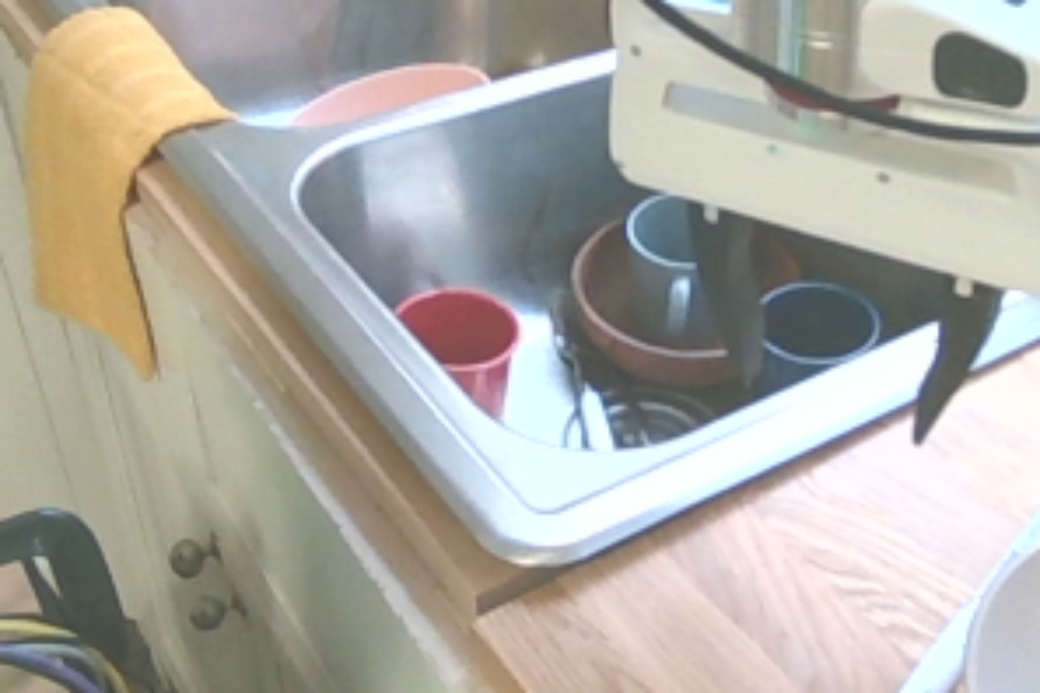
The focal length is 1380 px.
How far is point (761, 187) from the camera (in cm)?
53.4
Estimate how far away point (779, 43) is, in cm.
46.4
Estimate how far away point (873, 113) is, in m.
0.48
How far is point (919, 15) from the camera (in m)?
0.44
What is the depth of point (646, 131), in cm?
55.3
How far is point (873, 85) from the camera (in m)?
0.46
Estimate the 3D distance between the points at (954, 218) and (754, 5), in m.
0.10
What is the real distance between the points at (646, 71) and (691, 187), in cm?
5.1
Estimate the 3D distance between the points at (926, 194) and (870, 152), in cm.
2.5
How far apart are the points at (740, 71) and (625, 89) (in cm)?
5.6
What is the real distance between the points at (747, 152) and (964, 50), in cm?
11.1
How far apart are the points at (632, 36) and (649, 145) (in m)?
0.05
